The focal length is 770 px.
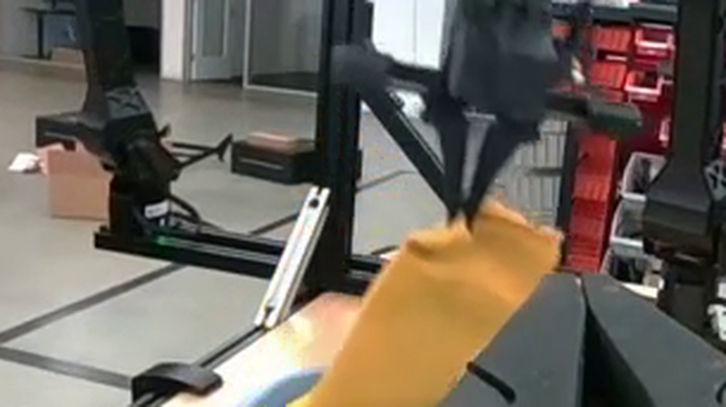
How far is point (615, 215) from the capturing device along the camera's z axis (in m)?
2.50

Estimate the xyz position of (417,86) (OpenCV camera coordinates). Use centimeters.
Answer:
(3.2, -6.7, 44.0)

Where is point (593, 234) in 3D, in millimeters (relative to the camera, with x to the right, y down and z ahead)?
(800, 108, 2584)

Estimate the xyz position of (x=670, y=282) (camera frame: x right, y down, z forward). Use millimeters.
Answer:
(286, 74, 685)

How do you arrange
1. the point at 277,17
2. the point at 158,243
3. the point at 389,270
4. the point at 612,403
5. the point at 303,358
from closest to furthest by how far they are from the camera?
1. the point at 612,403
2. the point at 389,270
3. the point at 303,358
4. the point at 158,243
5. the point at 277,17

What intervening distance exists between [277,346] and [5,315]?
7.406 ft

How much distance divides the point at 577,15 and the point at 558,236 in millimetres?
2103

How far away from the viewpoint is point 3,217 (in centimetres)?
375.1

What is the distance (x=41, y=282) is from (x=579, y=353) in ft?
10.20

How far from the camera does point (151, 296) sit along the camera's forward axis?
9.406 ft

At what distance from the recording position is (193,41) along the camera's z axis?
16.772 feet

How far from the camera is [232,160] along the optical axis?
158.93 inches

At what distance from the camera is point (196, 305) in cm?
280.8

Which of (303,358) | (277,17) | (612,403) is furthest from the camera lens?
(277,17)

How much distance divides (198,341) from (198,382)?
1978 mm

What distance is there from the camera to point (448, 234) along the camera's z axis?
48.1 centimetres

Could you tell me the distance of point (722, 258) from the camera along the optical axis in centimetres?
66.1

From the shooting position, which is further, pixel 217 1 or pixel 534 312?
pixel 217 1

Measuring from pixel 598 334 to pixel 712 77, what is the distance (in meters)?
0.61

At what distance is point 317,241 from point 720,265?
1.266 feet

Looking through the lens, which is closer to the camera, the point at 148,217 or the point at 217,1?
the point at 148,217

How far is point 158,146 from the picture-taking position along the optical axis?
873 millimetres
